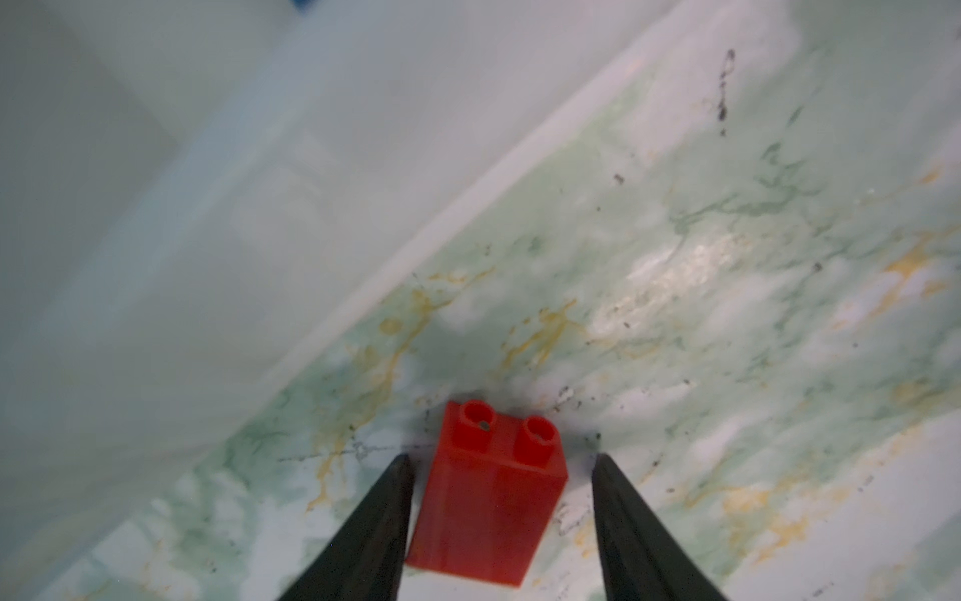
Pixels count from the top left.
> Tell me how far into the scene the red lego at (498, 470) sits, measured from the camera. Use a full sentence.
The z-distance from the camera to the red lego at (498, 470) is 3.1 inches.
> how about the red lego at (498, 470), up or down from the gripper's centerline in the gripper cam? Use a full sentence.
In the camera picture, the vertical way to aim at the red lego at (498, 470) is up.
